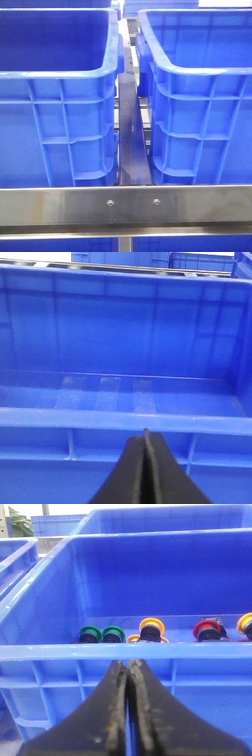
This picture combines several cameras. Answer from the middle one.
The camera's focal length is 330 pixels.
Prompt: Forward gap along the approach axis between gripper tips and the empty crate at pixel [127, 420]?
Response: Close to 2.4 inches.

